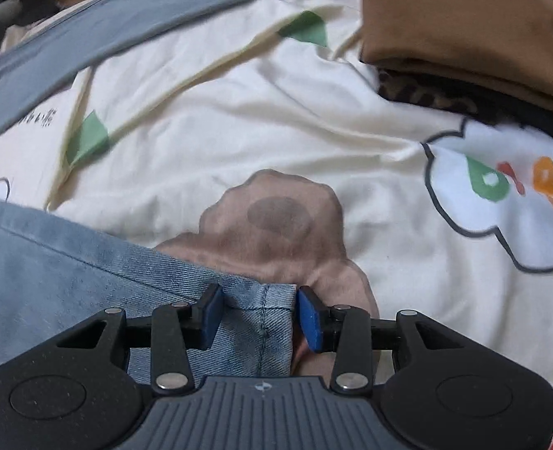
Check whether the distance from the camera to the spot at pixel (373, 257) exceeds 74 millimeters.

yes

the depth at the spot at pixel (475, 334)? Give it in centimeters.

12.4

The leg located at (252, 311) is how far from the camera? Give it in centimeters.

14.4

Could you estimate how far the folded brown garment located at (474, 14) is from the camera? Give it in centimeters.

12.7

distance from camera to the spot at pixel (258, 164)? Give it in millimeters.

183

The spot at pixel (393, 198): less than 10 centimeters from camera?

no

